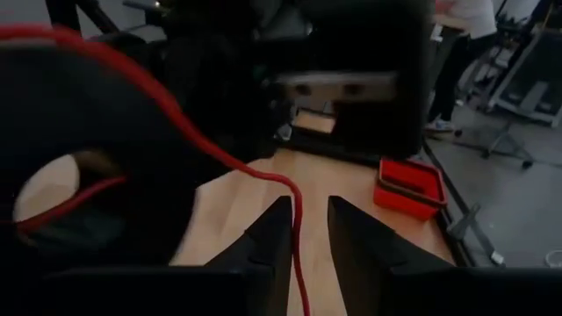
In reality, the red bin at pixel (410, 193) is 11.5 centimeters wide.
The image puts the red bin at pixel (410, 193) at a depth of 45.5 centimeters.
